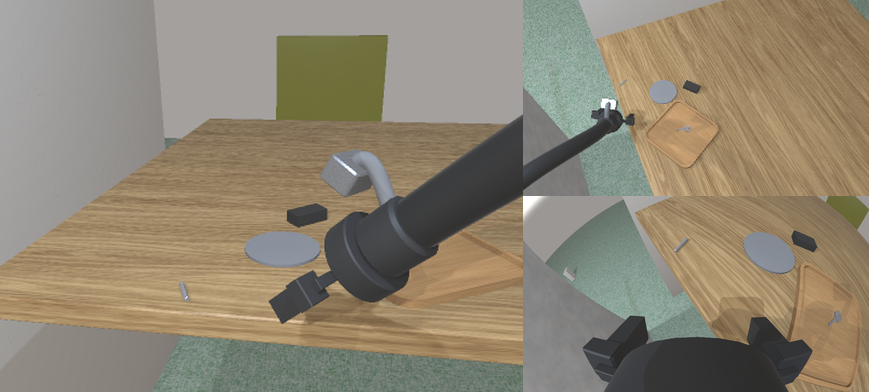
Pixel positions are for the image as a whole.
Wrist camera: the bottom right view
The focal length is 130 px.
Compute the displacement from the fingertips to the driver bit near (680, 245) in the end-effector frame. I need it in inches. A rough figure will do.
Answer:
Left: 1 inch, then up: 3 inches, then forward: 5 inches
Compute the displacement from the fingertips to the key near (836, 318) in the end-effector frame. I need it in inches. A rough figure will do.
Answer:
Right: 9 inches, then down: 1 inch, then forward: 1 inch
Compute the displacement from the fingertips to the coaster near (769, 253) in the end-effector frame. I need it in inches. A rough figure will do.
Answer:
Right: 5 inches, then up: 3 inches, then forward: 4 inches
